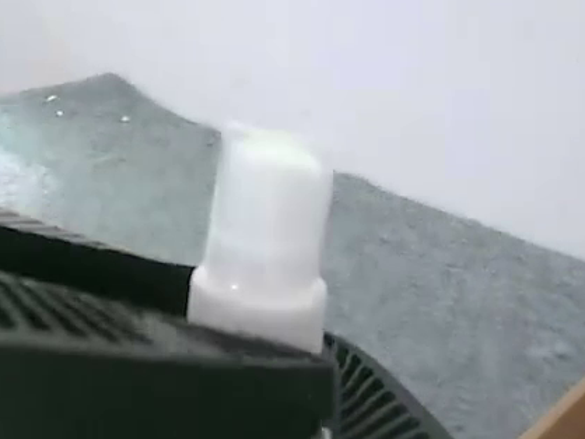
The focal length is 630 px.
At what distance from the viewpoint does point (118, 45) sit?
703mm

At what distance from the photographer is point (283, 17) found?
1.829 feet

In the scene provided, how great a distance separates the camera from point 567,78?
42.4 centimetres

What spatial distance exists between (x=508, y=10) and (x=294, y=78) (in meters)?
0.200

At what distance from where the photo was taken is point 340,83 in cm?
54.1

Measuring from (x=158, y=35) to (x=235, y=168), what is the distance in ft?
1.951

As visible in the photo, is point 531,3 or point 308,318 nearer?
point 308,318

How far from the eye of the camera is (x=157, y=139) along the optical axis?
57.6 cm

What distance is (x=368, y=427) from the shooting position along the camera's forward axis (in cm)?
9.9

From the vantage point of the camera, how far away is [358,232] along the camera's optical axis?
48.6 cm

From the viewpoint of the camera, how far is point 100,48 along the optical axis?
2.379ft

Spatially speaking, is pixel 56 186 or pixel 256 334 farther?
pixel 56 186

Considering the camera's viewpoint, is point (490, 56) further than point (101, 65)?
No

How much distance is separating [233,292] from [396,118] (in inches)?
16.93

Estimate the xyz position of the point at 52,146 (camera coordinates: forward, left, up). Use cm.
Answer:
(54.9, 20.7, 6.3)

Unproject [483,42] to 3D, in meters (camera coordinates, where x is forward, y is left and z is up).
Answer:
(0.451, -0.137, 0.127)

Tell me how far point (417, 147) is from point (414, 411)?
43.2cm

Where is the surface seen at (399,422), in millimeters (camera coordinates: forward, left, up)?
(96, -16, -31)

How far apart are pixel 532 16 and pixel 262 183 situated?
38.3cm

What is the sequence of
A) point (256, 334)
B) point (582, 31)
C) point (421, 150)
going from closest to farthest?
point (256, 334), point (582, 31), point (421, 150)

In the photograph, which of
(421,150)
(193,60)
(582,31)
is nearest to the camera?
(582,31)

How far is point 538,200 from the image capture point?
46.4 cm

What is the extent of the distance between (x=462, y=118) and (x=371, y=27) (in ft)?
0.343
